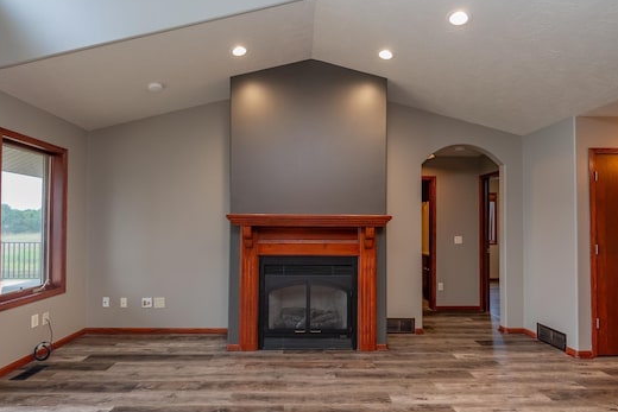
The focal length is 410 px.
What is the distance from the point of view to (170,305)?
4.70m

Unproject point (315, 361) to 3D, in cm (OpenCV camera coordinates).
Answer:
(6, 146, 378)

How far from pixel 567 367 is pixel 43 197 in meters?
5.35

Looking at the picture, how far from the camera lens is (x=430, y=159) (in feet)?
21.6

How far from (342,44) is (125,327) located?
388 centimetres

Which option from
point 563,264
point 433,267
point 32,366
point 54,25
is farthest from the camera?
point 433,267

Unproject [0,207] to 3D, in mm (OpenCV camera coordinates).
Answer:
(-2589, 11, 3386)

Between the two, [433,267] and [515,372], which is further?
[433,267]

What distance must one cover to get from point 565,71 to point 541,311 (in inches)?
103

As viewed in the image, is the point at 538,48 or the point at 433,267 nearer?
the point at 538,48

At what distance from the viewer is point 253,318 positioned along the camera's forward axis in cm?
409

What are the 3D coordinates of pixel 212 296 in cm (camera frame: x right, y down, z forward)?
(-113, 106, 471)

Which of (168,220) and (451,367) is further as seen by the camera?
(168,220)

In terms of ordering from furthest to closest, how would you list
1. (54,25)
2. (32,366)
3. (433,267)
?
(433,267) → (32,366) → (54,25)

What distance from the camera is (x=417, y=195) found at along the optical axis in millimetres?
4873

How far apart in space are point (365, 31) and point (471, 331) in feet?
12.1

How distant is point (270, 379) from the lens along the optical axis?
332 centimetres

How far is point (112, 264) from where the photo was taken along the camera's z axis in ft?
15.4

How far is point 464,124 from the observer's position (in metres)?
5.00

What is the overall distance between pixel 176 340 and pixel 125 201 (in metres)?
1.71

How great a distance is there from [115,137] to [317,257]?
9.08 feet

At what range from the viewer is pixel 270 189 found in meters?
4.14

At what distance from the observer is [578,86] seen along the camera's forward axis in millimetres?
3561
